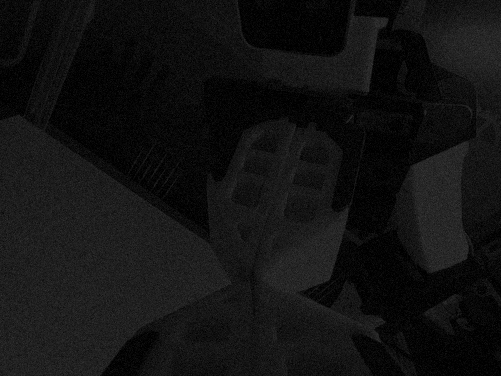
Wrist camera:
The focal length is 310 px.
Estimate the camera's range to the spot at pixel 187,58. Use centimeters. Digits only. 64.3
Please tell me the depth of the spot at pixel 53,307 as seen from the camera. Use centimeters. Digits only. 46.7
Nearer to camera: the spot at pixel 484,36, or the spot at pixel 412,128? spot at pixel 412,128
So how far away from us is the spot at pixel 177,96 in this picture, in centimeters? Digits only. 68.5
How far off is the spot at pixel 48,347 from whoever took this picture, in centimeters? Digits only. 42.9
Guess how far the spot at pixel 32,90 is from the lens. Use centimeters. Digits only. 68.8
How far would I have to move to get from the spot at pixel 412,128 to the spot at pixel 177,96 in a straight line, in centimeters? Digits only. 62.3
